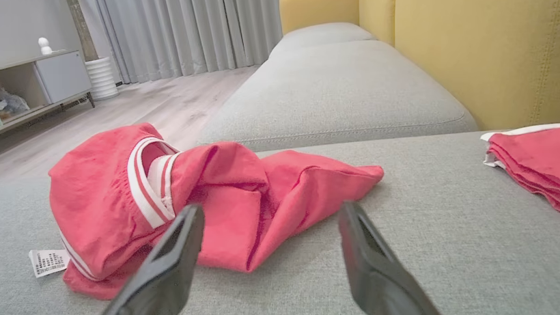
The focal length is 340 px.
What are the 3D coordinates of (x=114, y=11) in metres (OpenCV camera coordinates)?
(-1.793, -1.581, 3.675)

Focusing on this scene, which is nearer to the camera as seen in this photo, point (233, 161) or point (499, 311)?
point (499, 311)

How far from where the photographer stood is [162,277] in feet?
0.24

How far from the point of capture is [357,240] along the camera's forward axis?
8.9 cm

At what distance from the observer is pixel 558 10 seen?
48.9 cm

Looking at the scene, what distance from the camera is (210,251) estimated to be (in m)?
0.22

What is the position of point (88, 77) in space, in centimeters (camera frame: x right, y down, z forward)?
(-165.6, -69.2, 288.8)

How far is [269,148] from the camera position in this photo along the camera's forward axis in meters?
0.63

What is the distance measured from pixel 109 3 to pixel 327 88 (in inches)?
149.51

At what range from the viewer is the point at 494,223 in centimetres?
25.2

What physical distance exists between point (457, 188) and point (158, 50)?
399.8 centimetres

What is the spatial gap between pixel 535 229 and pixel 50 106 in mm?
2954

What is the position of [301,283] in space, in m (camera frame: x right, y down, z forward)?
(0.014, 0.084, 0.219)

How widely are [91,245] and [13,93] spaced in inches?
116.85

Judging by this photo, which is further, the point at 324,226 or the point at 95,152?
the point at 95,152

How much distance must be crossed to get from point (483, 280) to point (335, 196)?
114 millimetres

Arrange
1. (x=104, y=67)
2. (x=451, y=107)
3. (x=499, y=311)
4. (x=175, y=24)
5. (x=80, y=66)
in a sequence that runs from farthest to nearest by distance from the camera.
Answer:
1. (x=175, y=24)
2. (x=104, y=67)
3. (x=80, y=66)
4. (x=451, y=107)
5. (x=499, y=311)

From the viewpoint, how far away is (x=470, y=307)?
0.19m

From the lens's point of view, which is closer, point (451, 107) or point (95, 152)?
point (95, 152)

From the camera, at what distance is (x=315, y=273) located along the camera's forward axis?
0.739 feet

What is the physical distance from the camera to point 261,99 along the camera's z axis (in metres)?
0.78

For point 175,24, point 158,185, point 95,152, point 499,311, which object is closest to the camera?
point 499,311

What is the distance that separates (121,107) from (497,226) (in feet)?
9.67
